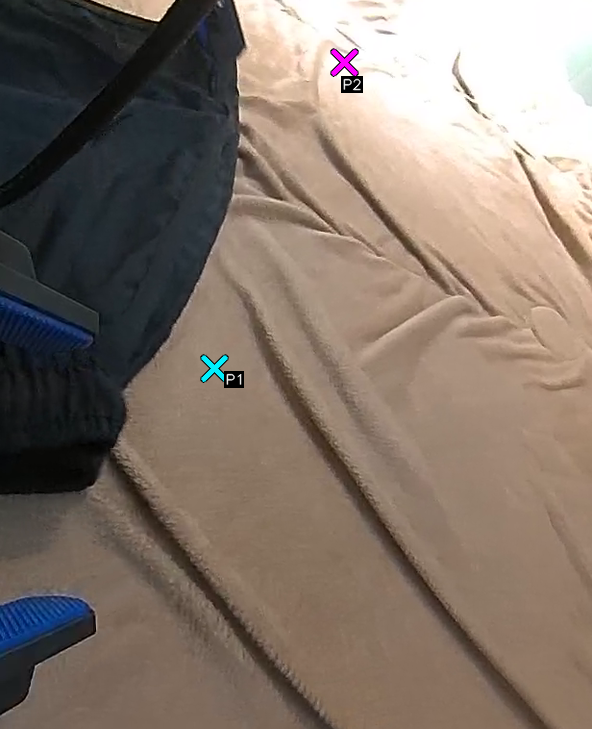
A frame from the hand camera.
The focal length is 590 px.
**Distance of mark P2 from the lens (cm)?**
61.3 centimetres

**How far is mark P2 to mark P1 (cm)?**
49.7 centimetres

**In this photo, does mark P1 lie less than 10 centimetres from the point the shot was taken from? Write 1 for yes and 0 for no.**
0

